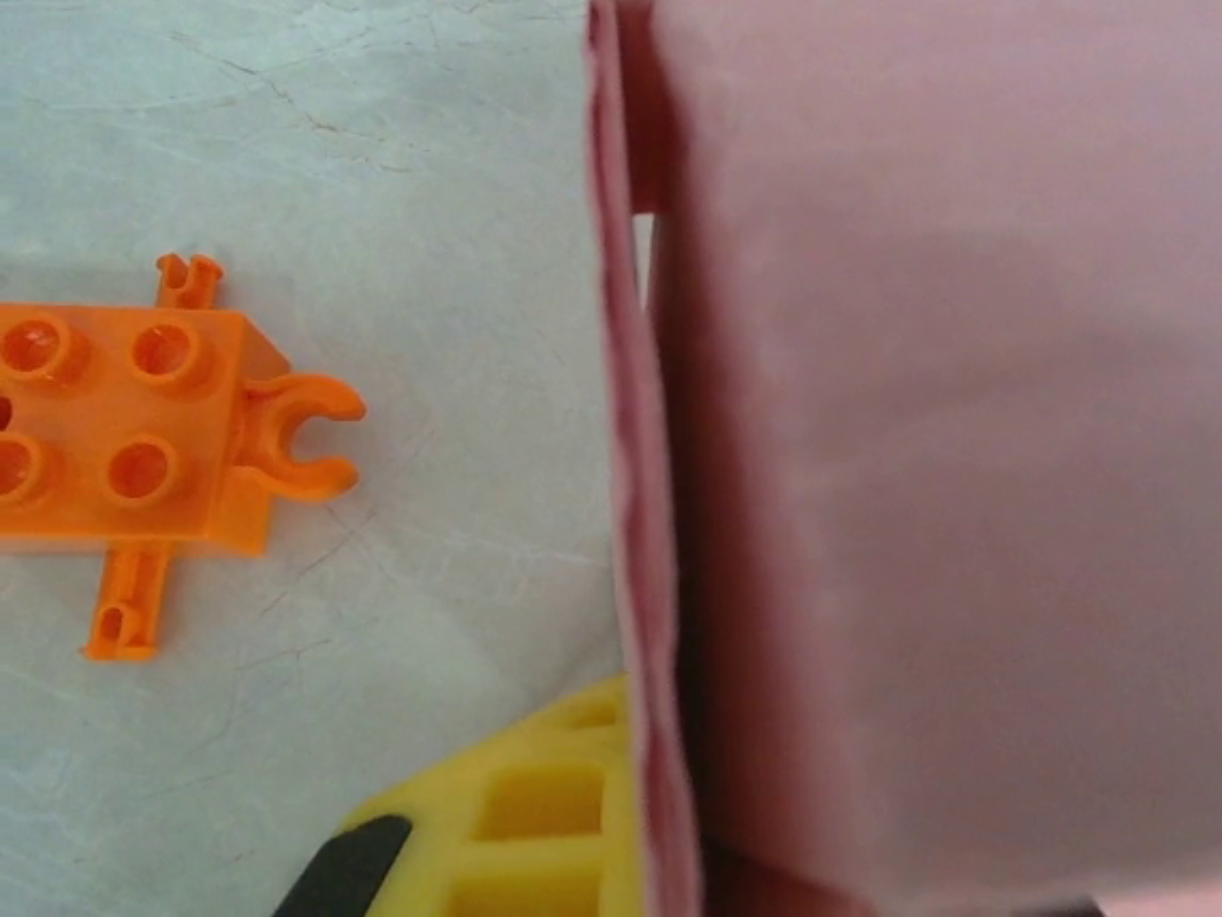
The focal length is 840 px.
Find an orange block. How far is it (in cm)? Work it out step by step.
Pixel: (150, 420)
Edges: (41, 307), (247, 555)
Size in the image = √((247 - 41)² + (555 - 307)²) = 322 px
Physical size ≈ 4.2 cm
Distance = focal length · physical size / size in the image = 840 · 4.2 / 322 = 11.0 cm
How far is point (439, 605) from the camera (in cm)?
12.4
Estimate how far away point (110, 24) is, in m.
0.148
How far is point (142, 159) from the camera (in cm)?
14.1
